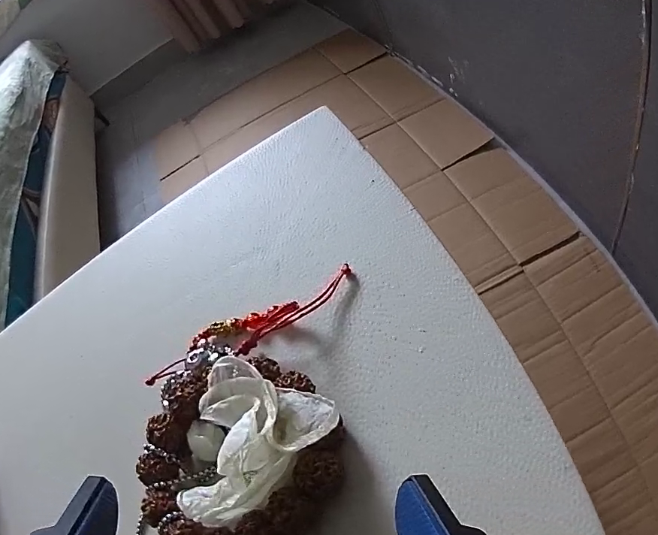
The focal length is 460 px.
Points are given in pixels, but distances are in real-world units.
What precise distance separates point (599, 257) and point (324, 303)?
1.962ft

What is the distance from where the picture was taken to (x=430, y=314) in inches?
7.26

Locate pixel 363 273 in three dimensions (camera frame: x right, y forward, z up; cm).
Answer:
(1.6, 20.8, -0.2)

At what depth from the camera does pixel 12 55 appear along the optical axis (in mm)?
1094

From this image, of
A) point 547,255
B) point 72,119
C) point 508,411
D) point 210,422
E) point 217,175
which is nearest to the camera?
point 508,411

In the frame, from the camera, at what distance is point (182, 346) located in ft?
0.73

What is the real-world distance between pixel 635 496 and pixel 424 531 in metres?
0.54

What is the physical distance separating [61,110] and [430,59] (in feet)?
3.13

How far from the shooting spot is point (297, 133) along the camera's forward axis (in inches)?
11.11

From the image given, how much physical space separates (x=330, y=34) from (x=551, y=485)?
136.7 centimetres

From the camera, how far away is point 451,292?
7.34 inches

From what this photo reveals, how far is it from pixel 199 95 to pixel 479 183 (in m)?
0.92

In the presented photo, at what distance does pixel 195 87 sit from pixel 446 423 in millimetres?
1439

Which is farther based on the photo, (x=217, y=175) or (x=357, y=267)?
(x=217, y=175)

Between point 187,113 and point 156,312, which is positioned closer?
point 156,312

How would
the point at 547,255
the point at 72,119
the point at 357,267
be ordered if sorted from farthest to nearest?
the point at 72,119 > the point at 547,255 > the point at 357,267

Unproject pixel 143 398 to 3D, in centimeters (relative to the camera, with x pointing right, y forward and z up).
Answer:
(-9.4, 21.4, -6.5)

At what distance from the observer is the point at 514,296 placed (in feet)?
2.10

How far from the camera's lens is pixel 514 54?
0.61 meters

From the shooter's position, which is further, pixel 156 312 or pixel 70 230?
pixel 70 230

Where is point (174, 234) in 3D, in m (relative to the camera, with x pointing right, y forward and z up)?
(-0.094, 0.274, 0.022)

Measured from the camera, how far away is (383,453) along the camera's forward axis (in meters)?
0.16

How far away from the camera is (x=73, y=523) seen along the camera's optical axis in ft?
0.24
